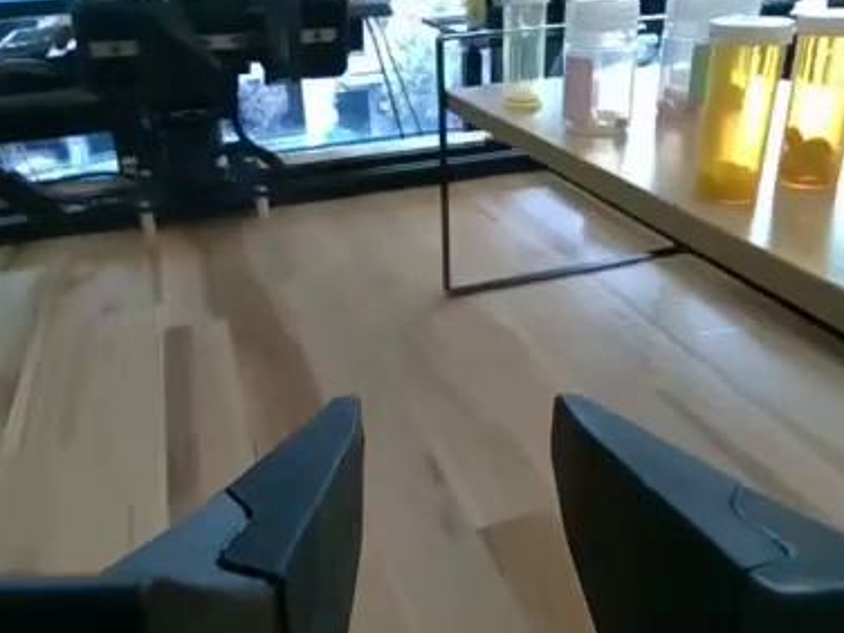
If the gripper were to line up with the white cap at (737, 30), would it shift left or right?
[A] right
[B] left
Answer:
A
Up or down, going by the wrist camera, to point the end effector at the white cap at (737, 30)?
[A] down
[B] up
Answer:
B
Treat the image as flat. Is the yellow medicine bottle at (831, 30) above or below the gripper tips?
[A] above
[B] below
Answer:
A
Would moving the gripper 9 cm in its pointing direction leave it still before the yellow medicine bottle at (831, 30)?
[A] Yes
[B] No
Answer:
A
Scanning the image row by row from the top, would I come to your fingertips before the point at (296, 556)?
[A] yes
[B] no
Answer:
A
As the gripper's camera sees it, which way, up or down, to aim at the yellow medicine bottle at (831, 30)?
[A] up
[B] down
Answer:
A
